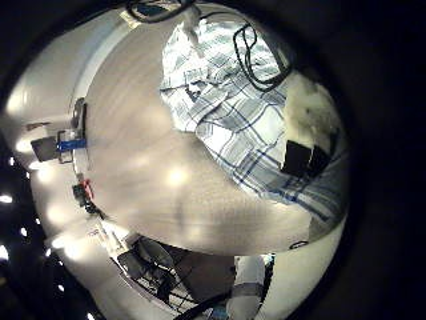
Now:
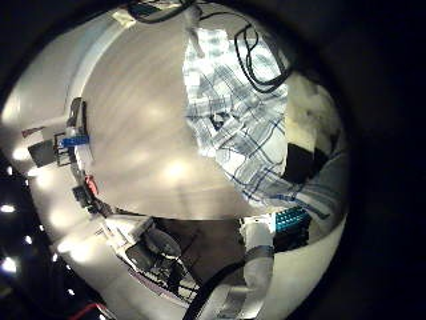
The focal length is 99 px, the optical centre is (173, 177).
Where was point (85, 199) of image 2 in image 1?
[84, 198]
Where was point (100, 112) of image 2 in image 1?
[97, 117]
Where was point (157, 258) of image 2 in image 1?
[149, 266]
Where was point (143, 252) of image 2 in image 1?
[135, 260]
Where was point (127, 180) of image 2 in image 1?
[118, 193]
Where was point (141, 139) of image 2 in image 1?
[131, 154]
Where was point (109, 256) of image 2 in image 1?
[102, 258]
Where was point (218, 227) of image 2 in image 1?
hidden
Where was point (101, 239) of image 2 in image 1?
[96, 240]
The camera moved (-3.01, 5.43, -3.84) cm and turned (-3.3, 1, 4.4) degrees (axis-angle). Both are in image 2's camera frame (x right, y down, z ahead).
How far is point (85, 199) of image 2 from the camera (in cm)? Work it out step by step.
Same point in image 1: (84, 198)
Lens distortion: too large to triangulate
Depth ≈ 287.6 cm
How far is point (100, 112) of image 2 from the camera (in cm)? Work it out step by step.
Same point in image 1: (97, 117)
Lens distortion: too large to triangulate
Depth ≈ 42.4 cm
